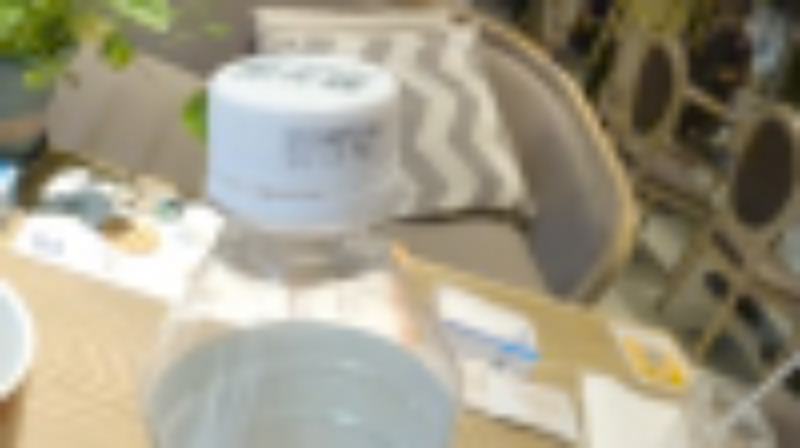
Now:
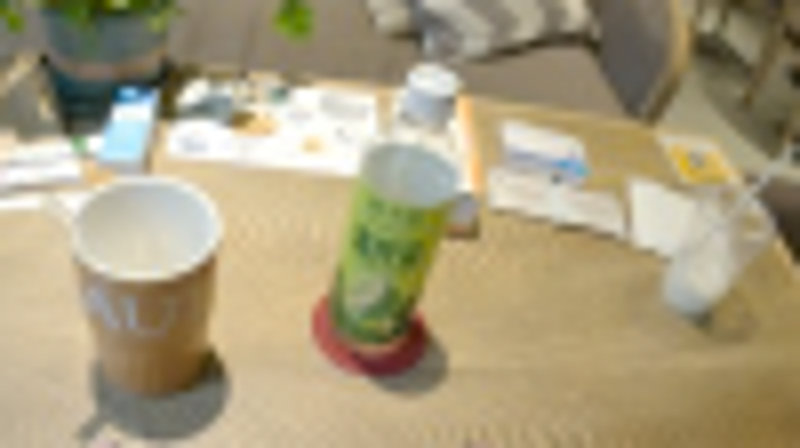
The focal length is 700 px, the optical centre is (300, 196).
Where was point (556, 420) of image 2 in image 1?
out of view
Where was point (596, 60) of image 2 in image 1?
[524, 240]
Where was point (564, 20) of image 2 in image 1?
[497, 192]
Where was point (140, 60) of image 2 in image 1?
[6, 123]
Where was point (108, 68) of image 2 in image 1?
out of view
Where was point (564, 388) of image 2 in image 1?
out of view
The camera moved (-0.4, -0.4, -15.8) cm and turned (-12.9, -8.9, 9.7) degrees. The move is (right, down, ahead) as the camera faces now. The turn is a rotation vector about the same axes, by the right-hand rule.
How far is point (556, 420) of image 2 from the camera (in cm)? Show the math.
Same point in image 1: out of view, so can't triangulate
Depth ~ 47.9 cm
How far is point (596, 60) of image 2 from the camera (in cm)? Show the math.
Same point in image 1: (524, 240)
Lens distortion: too large to triangulate
Depth ~ 140.7 cm
